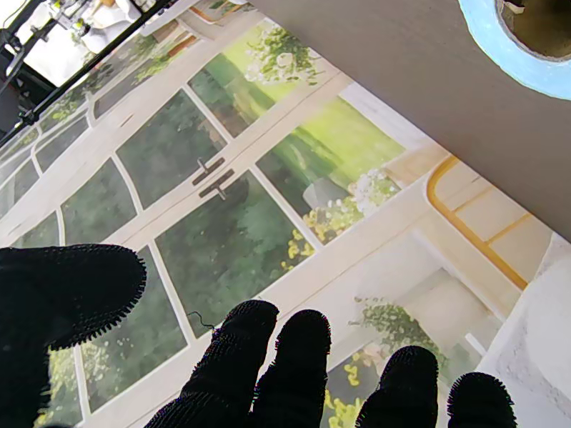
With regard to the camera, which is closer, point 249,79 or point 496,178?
point 496,178

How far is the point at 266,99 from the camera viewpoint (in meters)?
0.71

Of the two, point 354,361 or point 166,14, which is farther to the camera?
point 166,14

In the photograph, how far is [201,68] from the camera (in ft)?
2.72

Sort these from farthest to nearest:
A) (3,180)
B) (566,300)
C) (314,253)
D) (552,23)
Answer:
(3,180)
(314,253)
(566,300)
(552,23)

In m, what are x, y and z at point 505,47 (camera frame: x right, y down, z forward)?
(0.106, -0.081, 0.200)

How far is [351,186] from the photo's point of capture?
54.9 centimetres

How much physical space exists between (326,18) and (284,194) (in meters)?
0.26

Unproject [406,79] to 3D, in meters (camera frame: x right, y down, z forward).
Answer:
(0.145, -0.162, 0.491)

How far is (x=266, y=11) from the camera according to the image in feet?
2.66

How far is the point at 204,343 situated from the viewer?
50.2cm

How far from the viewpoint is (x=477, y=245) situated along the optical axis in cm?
46.2

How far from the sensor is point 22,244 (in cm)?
79.0

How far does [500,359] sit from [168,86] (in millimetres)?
777

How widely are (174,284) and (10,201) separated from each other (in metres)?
0.61

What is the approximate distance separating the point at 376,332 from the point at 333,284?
0.248ft

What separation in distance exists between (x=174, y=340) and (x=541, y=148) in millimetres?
469

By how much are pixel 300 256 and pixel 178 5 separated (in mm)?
829

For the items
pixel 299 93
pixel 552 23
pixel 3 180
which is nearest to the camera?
pixel 552 23

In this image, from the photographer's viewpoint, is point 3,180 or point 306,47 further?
point 3,180

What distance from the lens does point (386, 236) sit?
49.7 centimetres

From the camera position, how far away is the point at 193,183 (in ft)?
2.20

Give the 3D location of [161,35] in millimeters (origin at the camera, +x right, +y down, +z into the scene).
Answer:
(-312, -449, 971)
